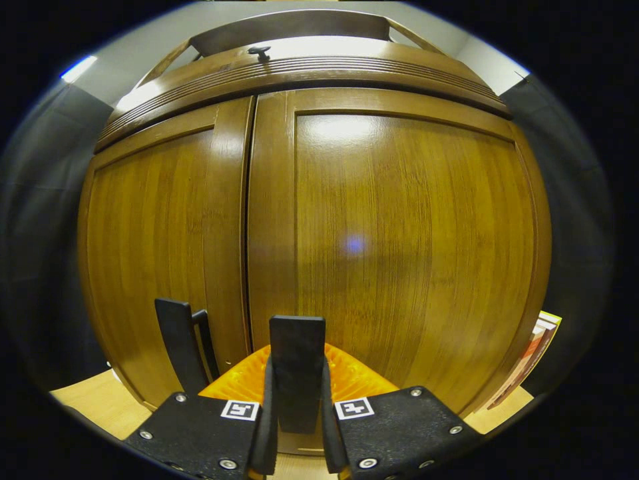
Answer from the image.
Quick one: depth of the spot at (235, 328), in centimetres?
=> The depth of the spot at (235, 328) is 13.7 cm.
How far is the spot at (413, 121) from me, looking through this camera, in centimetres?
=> Looking through the camera, the spot at (413, 121) is about 12.4 cm away.
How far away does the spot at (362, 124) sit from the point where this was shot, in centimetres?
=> Relative to the camera, the spot at (362, 124) sits at a depth of 13.5 cm.
